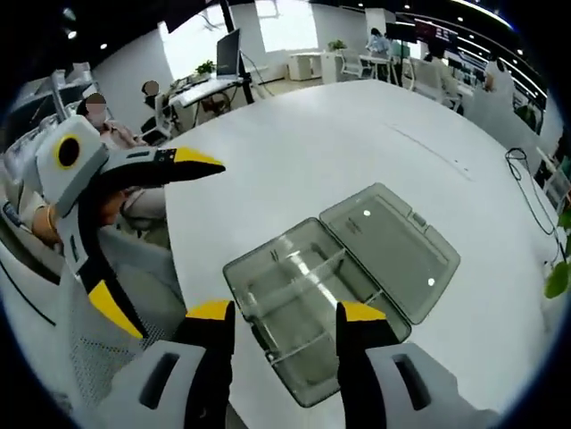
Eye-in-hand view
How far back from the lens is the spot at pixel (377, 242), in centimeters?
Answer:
19.4 cm
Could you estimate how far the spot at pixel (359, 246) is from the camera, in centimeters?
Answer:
19.3 cm
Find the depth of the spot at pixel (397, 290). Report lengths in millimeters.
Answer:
154 mm
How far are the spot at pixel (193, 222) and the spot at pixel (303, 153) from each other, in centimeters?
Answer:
24.6 cm
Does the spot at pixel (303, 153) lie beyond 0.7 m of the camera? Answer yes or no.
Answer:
No
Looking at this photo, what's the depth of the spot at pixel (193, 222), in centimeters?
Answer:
29.2 cm
